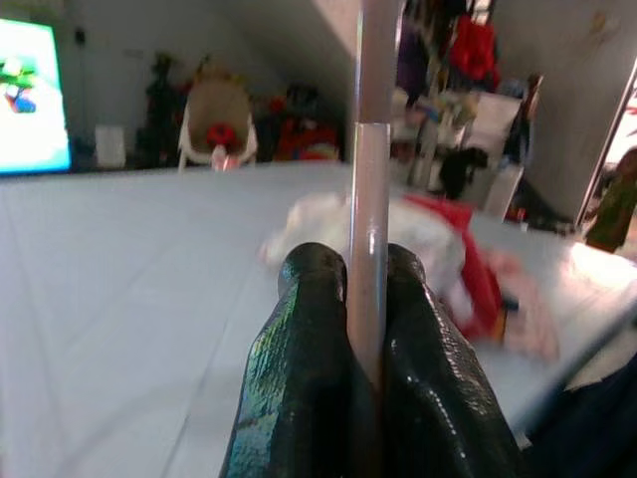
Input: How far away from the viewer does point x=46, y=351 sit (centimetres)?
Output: 29.5 centimetres
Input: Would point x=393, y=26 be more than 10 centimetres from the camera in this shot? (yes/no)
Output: no
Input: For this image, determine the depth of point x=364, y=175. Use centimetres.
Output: 7.6 centimetres
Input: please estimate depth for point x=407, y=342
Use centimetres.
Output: 6.4 centimetres
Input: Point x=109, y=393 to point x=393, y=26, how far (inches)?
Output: 11.5 inches
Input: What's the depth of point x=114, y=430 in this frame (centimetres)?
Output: 24.9 centimetres
